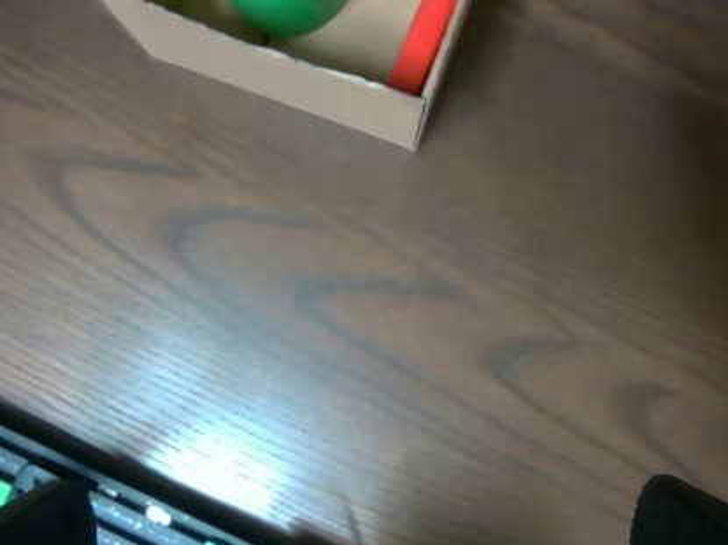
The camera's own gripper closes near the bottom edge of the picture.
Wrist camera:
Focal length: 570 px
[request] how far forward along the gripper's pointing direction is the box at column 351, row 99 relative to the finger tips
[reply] 10 inches.
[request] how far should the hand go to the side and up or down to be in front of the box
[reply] 0 inches left, then 2 inches up.
